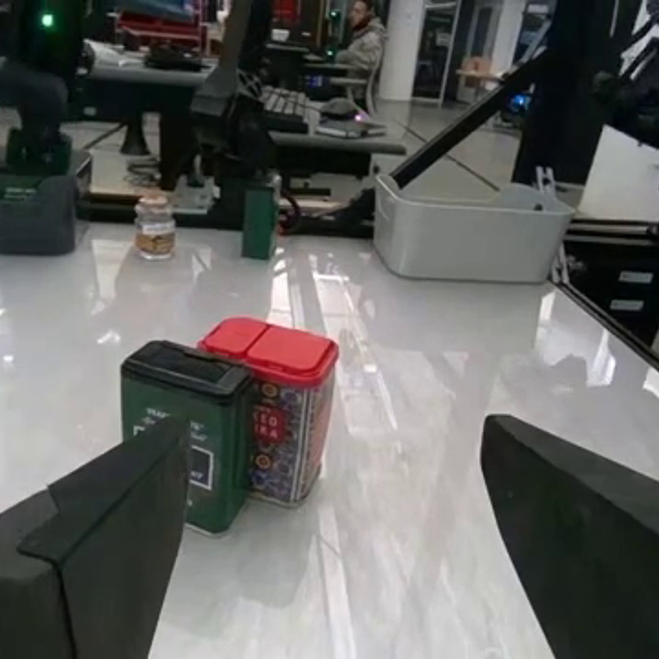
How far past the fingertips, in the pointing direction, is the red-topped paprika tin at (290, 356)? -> The fingertips would come level with the red-topped paprika tin at (290, 356) after a forward move of 17.2 cm.
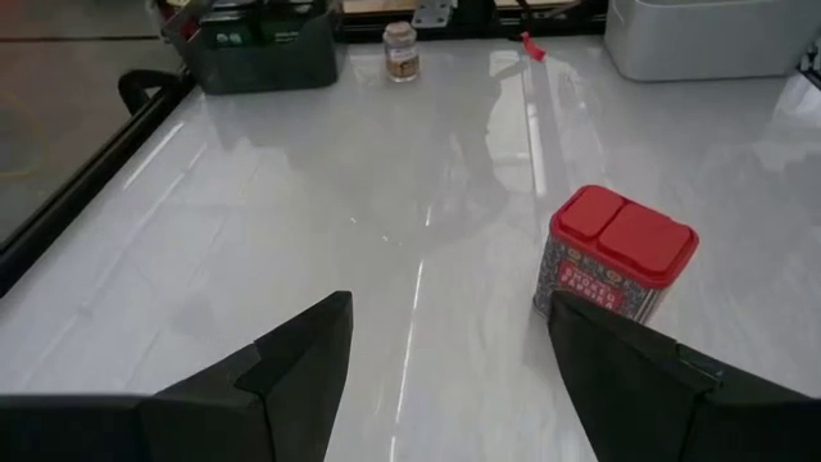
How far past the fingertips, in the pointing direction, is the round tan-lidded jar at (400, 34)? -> The fingertips would come level with the round tan-lidded jar at (400, 34) after a forward move of 42.9 cm.
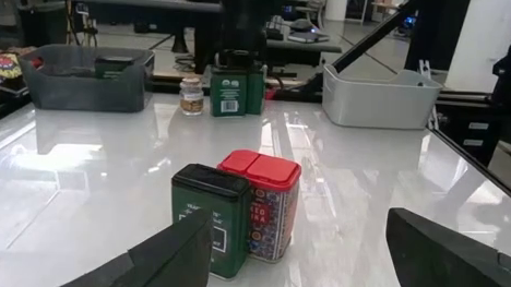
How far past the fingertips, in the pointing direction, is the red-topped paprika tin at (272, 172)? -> The fingertips would come level with the red-topped paprika tin at (272, 172) after a forward move of 17.2 cm.
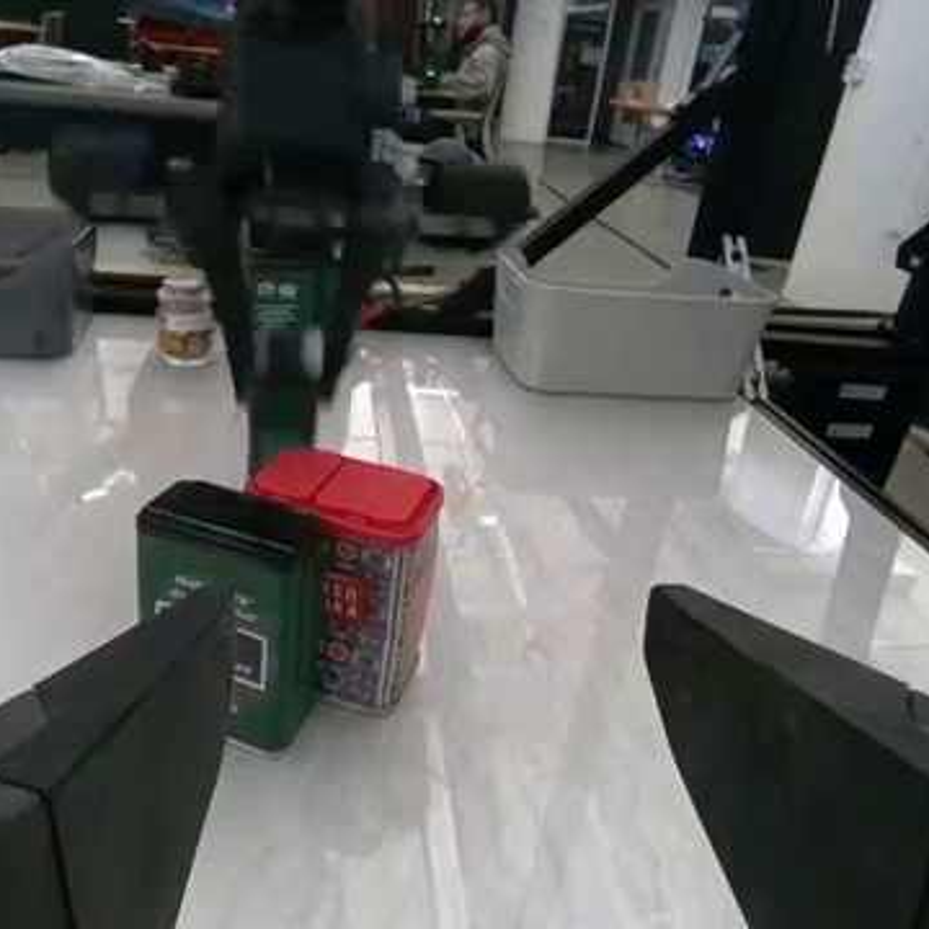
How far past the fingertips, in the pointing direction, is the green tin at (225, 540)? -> The fingertips would come level with the green tin at (225, 540) after a forward move of 14.2 cm.
